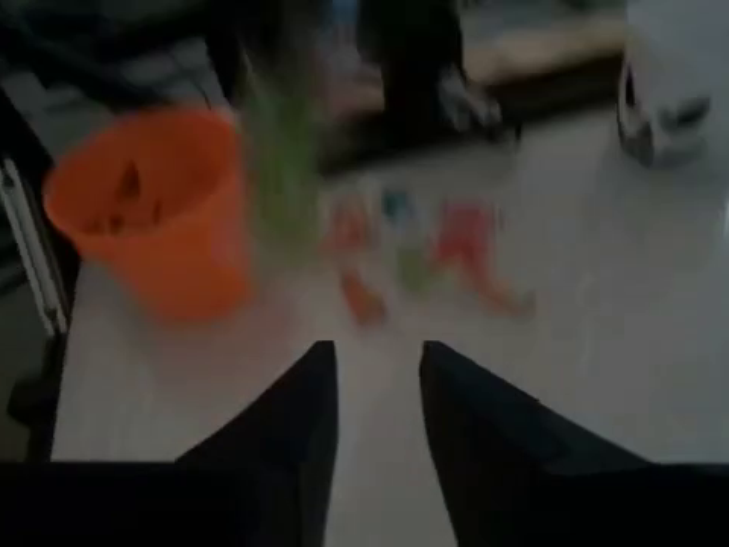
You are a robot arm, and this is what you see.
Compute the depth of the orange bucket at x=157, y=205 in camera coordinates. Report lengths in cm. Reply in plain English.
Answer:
Maybe 42.7 centimeters.
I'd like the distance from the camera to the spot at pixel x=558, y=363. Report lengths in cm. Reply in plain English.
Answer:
35.3 centimeters from the camera.
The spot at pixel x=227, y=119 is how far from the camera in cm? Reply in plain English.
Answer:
It's about 38.8 centimeters away.
